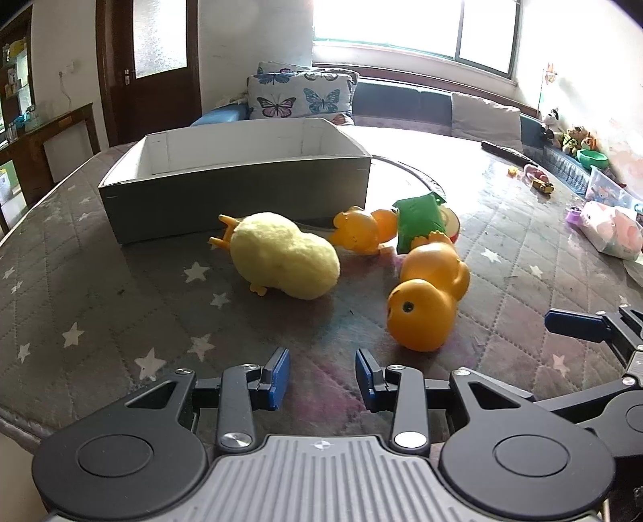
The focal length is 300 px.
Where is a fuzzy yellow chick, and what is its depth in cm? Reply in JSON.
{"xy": [283, 257], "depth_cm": 19.6}
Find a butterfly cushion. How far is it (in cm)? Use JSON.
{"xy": [299, 98], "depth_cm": 143.7}
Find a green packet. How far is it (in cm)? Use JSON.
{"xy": [420, 223], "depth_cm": 24.9}
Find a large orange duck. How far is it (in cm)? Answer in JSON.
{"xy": [426, 305], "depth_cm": 18.1}
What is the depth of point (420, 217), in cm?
25.0
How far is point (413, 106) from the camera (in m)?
1.672
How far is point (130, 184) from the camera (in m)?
0.220
